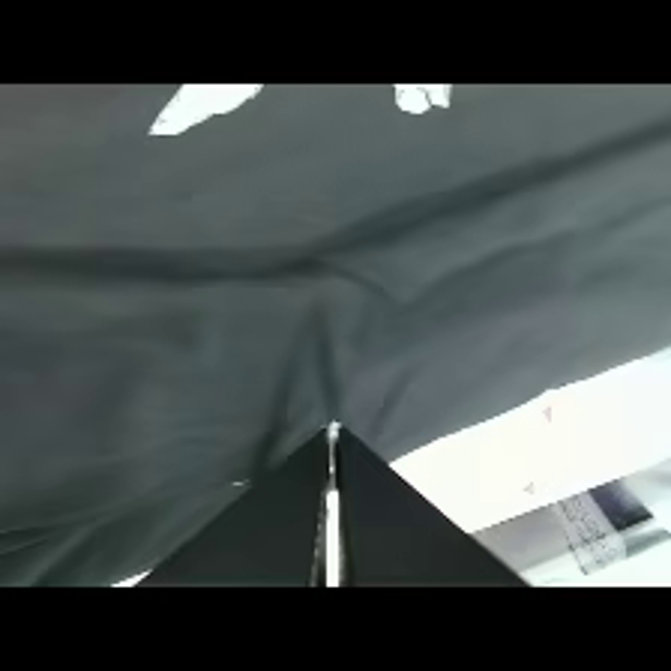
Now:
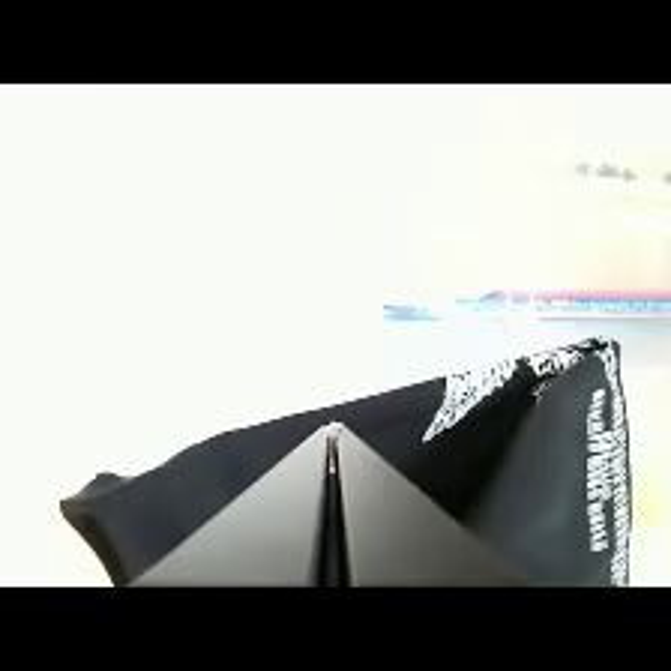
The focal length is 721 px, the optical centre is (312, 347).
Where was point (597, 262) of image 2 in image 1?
out of view
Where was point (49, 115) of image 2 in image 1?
out of view
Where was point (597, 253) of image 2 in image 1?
out of view
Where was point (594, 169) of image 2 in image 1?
out of view
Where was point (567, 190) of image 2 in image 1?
out of view
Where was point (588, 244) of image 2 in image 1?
out of view
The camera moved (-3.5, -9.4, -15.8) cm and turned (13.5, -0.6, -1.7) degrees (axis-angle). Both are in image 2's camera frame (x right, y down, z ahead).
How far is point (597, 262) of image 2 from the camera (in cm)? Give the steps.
Same point in image 1: out of view, so can't triangulate
Depth ~ 48.7 cm
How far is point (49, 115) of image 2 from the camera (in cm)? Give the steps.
Same point in image 1: out of view, so can't triangulate
Depth ~ 34.1 cm
